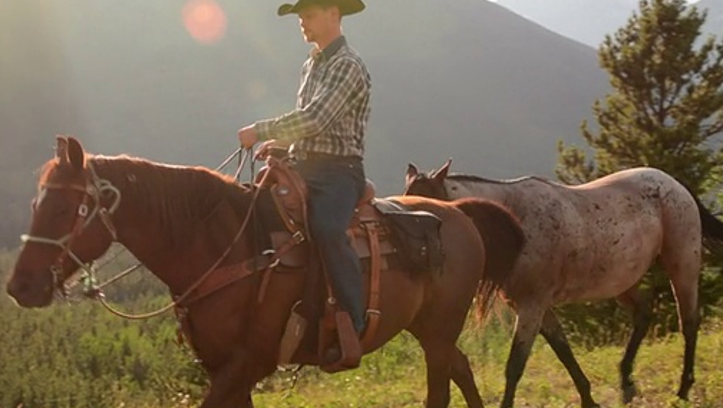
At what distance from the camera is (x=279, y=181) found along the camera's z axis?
4.85 meters

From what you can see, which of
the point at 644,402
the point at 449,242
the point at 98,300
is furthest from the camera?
the point at 644,402

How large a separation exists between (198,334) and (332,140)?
1.49 meters

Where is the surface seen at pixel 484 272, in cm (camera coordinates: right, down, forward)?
(102, 56, 632)

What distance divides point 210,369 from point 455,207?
8.19 feet

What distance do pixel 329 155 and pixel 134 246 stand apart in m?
1.37

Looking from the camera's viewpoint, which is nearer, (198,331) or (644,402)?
(198,331)

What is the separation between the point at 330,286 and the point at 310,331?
321 mm

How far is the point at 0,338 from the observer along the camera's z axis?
3048 inches

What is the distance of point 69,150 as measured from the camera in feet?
13.4

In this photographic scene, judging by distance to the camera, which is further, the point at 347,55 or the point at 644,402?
the point at 644,402

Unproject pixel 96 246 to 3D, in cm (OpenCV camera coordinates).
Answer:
(-151, 24, 427)

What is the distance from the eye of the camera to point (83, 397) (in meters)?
47.5

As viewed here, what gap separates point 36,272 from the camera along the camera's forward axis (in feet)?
13.2

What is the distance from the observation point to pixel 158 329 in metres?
70.3

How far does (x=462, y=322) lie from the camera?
19.4 feet

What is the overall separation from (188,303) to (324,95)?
152cm

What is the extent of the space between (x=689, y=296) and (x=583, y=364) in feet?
7.20

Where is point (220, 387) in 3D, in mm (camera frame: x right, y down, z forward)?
(-817, 1057, 4362)

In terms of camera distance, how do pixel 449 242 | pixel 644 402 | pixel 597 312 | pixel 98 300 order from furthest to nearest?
pixel 597 312
pixel 644 402
pixel 449 242
pixel 98 300

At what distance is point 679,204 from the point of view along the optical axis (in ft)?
28.7

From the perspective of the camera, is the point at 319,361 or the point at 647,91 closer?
the point at 319,361

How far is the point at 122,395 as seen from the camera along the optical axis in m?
14.5
